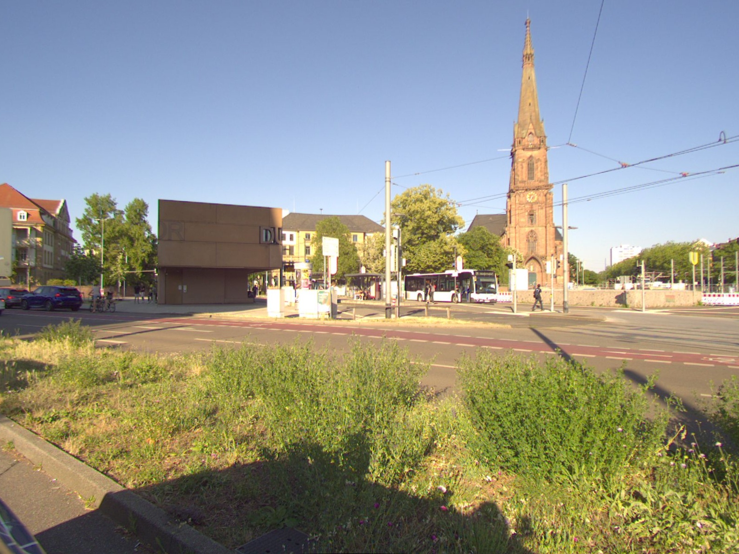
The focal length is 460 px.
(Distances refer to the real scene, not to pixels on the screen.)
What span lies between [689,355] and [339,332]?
929 cm

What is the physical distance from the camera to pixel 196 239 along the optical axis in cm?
3376

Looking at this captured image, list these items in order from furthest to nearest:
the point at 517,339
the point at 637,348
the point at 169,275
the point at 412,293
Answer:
1. the point at 412,293
2. the point at 169,275
3. the point at 517,339
4. the point at 637,348

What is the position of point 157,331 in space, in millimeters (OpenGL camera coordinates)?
(-7315, -1833, -15671)

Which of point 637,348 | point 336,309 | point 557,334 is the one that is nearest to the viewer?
point 637,348

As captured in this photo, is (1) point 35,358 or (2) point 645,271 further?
(2) point 645,271

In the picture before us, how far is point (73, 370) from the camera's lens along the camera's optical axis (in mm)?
7827

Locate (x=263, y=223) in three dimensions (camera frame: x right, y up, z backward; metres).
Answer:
(-8.34, 4.12, -35.86)

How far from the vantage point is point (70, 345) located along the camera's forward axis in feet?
32.2

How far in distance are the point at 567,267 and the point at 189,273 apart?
91.0 feet

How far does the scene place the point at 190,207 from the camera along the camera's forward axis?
3361cm

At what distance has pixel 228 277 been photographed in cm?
3851

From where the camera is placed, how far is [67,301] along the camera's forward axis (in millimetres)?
28605

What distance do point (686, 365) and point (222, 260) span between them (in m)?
31.0

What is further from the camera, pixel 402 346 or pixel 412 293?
pixel 412 293

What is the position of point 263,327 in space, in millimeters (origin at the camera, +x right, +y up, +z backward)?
(-3964, -1815, -17081)

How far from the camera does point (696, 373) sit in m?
8.23

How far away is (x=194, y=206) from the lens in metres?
33.7

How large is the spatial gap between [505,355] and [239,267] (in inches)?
1102

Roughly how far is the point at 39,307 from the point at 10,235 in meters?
21.9

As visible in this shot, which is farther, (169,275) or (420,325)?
(169,275)

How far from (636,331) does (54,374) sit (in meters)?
17.2

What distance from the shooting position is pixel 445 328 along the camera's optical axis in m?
16.6
